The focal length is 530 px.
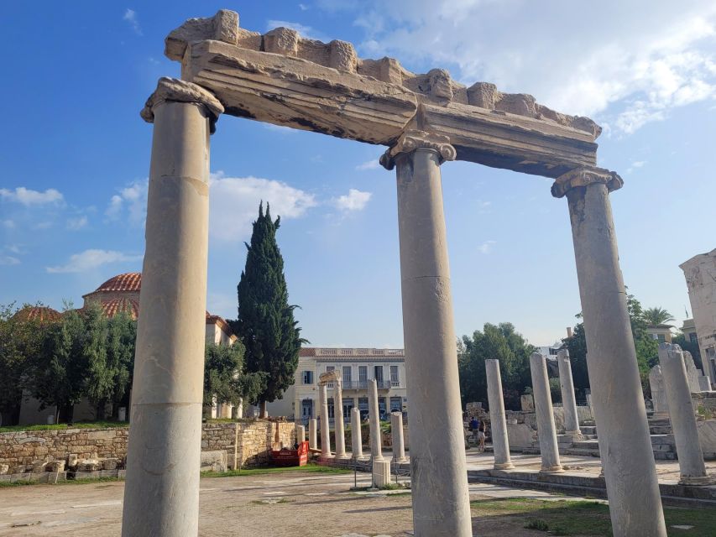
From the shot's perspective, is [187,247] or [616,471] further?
[616,471]

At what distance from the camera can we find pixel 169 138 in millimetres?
5703

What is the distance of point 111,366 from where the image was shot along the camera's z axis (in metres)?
24.5

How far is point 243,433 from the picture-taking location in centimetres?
2512

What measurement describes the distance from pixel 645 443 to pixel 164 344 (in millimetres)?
6134

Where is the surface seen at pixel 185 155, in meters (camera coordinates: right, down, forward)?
(-1.83, -1.20, 5.65)

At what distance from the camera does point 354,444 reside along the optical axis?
23828 mm

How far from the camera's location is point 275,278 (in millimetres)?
34375

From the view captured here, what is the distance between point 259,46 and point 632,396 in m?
6.67

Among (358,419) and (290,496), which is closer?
(290,496)

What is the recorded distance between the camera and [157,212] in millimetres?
5398

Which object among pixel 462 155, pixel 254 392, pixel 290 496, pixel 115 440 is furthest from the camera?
pixel 254 392

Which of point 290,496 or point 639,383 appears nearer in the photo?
point 639,383

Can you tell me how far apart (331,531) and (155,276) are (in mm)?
5694

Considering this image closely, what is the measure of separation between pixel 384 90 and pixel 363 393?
167 ft

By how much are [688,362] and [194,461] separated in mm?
26710

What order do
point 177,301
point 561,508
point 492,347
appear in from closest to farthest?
point 177,301
point 561,508
point 492,347

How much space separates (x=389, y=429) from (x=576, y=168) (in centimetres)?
3034

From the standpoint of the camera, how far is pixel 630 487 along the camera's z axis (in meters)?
6.76

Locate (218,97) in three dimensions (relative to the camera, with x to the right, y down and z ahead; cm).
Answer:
(-166, -204, 634)

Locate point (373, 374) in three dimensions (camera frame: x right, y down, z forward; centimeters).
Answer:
(170, 1133, 5672)

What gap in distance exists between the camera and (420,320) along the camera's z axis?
6.33 meters

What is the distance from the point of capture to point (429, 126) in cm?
736
